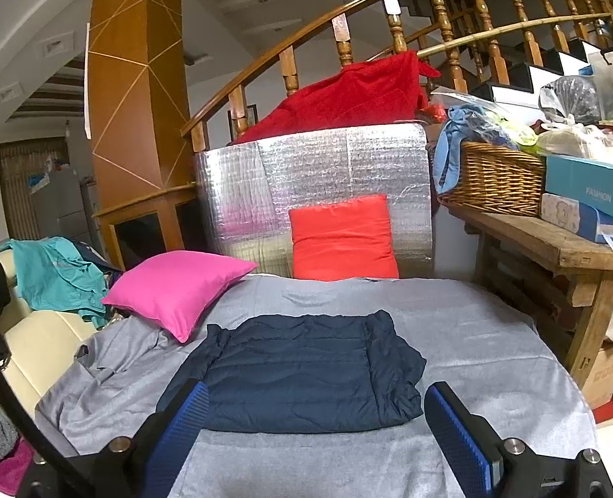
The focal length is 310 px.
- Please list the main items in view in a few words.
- Cushions, dark folded garment, foil sheet, wicker basket, staircase
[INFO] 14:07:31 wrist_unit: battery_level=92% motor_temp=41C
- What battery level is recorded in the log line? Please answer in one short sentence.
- The recorded battery level is 92%.
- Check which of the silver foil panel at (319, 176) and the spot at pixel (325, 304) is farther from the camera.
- It would be the silver foil panel at (319, 176).
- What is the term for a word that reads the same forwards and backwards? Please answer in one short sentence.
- Such a word is called a palindrome.
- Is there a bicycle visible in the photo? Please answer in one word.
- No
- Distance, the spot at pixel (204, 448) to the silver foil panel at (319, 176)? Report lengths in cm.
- About 108 centimeters, straight-line.
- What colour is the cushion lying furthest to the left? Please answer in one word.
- Pink
